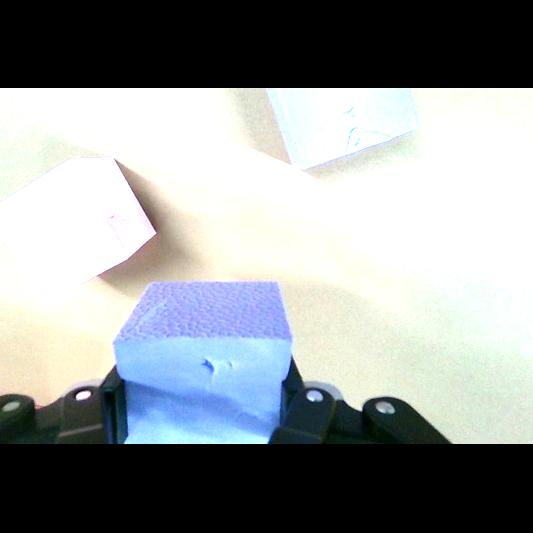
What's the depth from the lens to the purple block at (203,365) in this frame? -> 12 centimeters.
